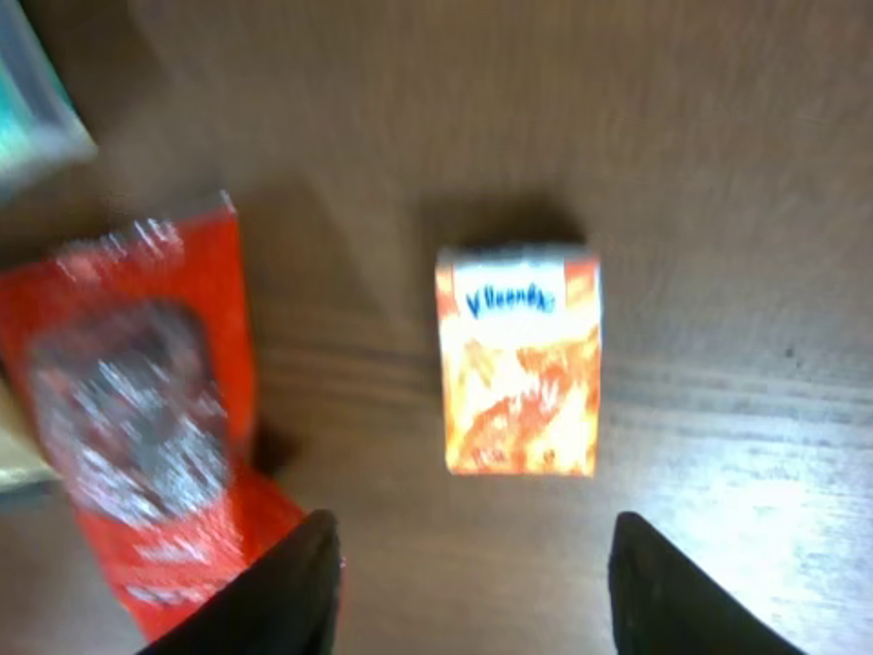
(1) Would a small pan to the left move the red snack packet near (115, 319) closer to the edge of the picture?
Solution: No.
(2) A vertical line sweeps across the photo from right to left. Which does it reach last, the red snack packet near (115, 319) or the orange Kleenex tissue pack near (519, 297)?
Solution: The red snack packet.
